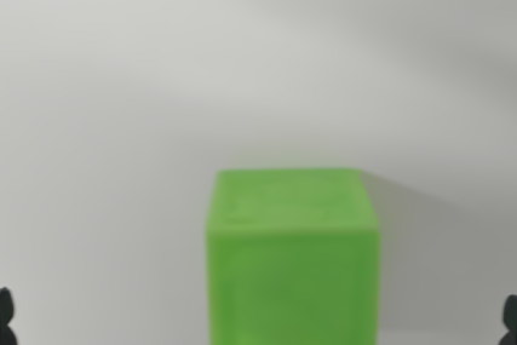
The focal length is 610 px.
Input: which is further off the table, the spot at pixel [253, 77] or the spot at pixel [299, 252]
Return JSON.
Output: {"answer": "spot at pixel [299, 252]"}
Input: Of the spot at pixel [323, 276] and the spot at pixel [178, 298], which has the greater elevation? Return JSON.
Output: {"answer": "spot at pixel [323, 276]"}
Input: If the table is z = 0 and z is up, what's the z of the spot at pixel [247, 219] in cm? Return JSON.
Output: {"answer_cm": 4.5}
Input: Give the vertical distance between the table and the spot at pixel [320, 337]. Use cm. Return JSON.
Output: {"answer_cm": 5.7}
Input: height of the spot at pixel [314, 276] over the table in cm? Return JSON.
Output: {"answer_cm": 5.5}
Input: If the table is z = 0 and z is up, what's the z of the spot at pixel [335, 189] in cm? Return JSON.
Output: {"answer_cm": 2.2}
